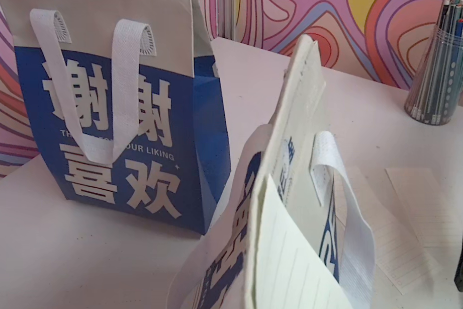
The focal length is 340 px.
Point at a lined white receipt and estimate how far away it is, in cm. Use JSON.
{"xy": [433, 219], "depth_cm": 45.5}
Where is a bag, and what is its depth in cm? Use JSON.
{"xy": [111, 41], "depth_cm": 30.6}
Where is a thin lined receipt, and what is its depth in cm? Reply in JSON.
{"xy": [403, 258], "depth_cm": 41.0}
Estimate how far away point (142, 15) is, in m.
0.280
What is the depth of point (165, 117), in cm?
32.6
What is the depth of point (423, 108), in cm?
60.8
